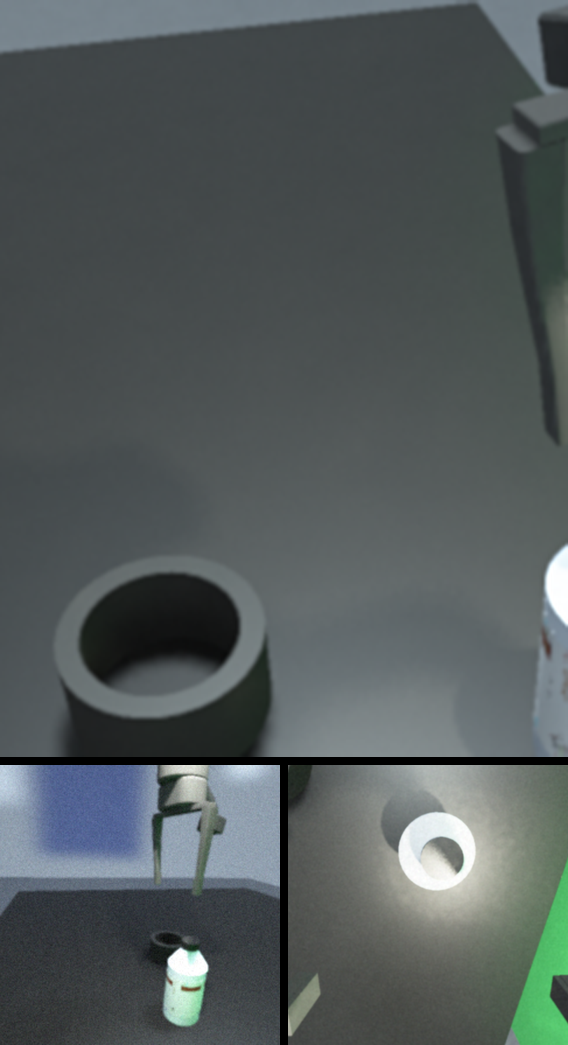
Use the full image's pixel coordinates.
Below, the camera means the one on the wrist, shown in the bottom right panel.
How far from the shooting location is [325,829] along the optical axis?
29.4 cm

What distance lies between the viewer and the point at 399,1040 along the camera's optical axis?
39.6 cm

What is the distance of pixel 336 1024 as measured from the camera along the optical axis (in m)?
0.381

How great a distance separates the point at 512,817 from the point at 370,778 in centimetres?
17.6

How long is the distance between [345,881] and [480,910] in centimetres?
18.2

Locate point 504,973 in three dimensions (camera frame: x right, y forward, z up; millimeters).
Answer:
(115, 368, -102)

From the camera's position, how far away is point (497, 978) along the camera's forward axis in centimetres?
37.0

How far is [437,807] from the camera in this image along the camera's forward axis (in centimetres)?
29.2

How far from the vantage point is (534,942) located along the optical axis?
35.5 cm

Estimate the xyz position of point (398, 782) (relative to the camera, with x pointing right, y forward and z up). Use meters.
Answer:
(-0.034, 0.282, 0.143)

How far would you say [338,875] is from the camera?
31.2 centimetres

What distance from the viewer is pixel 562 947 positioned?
1.642 ft

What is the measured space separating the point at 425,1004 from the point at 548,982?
0.304m
